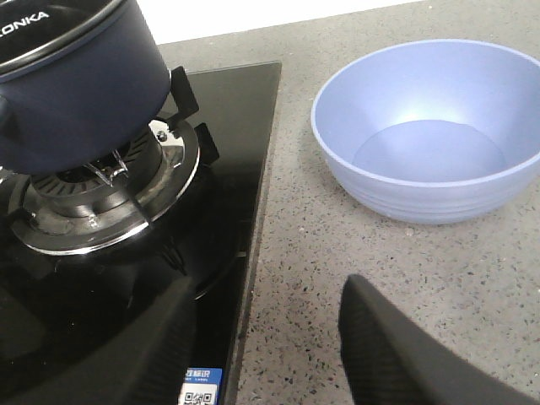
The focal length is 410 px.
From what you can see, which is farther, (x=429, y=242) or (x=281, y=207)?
(x=281, y=207)

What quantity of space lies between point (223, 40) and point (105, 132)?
0.317 metres

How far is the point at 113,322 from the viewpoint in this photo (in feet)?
0.922

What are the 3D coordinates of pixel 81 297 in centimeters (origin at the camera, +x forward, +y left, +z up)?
(30.2, 13.9, -7.5)

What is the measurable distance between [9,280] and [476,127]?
0.379m

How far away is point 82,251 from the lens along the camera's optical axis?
328mm

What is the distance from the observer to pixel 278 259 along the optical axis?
0.293 metres

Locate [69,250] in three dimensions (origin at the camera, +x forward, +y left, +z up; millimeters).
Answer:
(330, 161, -45)

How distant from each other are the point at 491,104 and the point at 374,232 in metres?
0.125

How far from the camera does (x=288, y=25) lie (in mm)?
549

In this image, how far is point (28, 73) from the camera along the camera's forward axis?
24.7cm

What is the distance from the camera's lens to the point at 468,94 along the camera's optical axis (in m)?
0.308

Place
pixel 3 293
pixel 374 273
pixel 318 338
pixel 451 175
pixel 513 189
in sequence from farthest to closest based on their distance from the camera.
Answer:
pixel 3 293
pixel 451 175
pixel 374 273
pixel 318 338
pixel 513 189

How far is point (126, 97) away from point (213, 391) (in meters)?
0.205

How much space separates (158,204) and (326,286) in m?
0.157

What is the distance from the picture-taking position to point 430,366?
7.1 centimetres

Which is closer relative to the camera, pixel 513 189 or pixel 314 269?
pixel 513 189

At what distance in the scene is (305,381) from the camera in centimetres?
23.2

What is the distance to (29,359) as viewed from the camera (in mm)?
274

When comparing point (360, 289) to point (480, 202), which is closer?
point (360, 289)

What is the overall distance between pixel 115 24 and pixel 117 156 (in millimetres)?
94

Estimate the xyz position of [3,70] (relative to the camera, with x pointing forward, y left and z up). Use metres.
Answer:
(0.239, 0.155, 0.071)

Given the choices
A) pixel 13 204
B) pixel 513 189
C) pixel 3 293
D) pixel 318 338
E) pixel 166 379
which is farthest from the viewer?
pixel 13 204
